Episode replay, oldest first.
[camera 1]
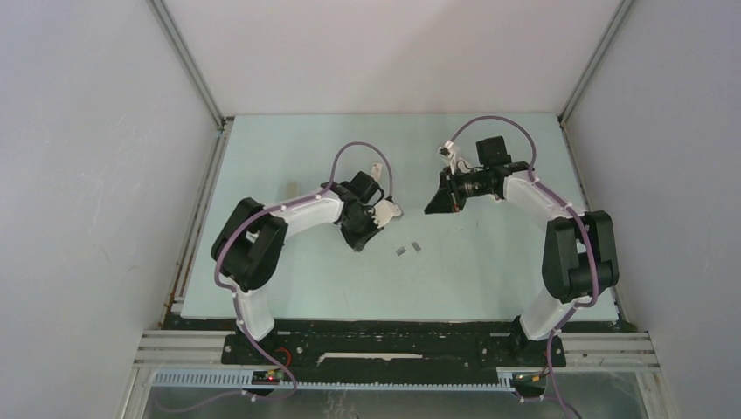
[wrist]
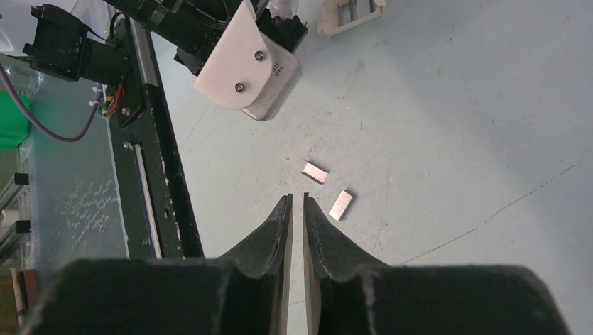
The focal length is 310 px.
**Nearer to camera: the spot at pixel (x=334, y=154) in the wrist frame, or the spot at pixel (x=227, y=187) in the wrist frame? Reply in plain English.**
The spot at pixel (x=334, y=154) in the wrist frame is in front.

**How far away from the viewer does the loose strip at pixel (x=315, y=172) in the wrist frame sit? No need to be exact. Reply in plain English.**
Roughly 297 mm from the viewpoint.

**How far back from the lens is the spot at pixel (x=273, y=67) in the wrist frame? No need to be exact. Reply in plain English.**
163 mm.

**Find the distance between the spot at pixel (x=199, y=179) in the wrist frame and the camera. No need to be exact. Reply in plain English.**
Looks like 393 mm.

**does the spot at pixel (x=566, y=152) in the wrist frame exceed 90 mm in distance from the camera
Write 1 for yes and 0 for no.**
1

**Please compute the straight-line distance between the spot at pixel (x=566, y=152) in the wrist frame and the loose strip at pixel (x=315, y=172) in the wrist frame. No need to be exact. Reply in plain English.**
approx 187 mm

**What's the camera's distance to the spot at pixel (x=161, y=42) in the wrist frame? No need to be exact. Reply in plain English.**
Maybe 480 mm.

